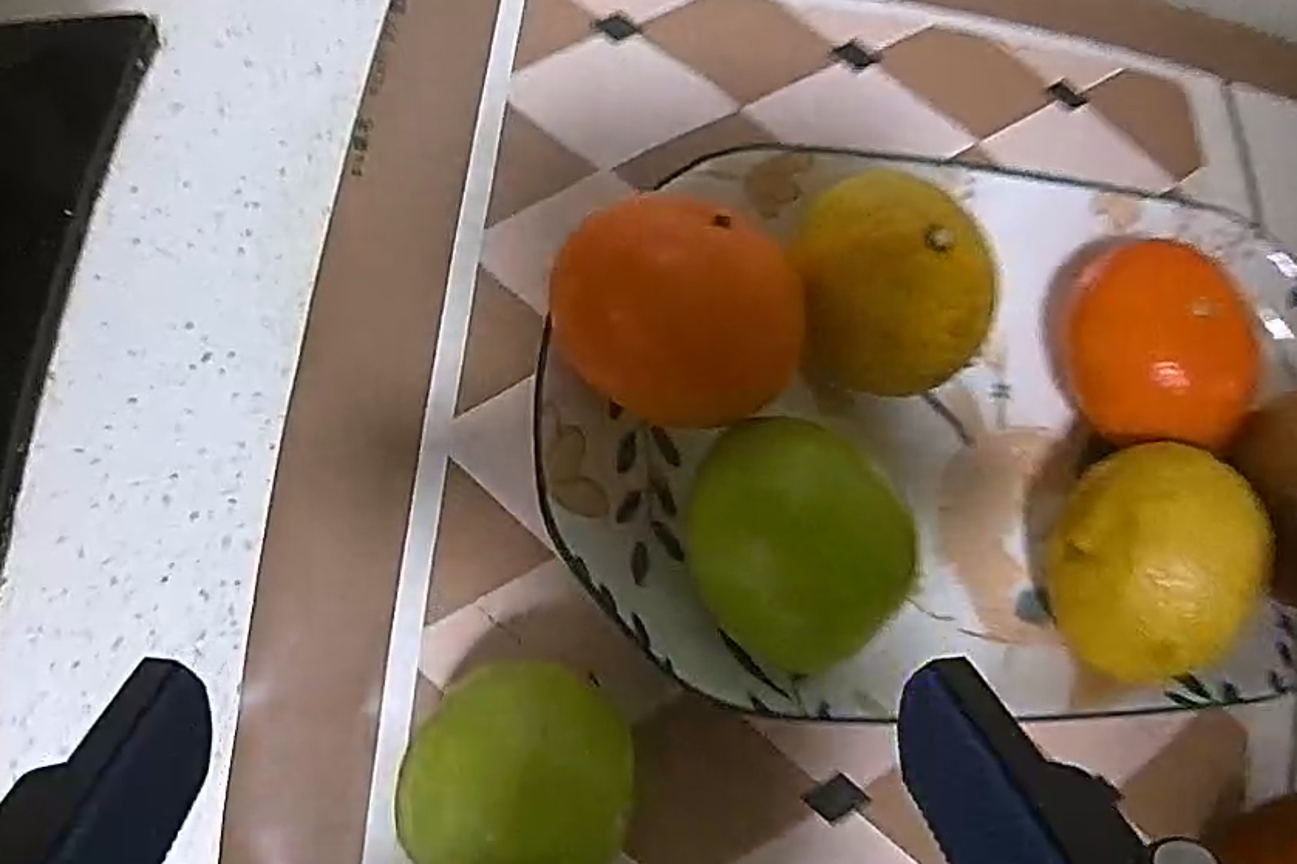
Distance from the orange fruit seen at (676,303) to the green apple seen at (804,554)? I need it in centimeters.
6.2 centimeters.
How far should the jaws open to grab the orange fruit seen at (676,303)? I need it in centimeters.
6.0 centimeters.
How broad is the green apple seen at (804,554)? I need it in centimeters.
5.8 centimeters.
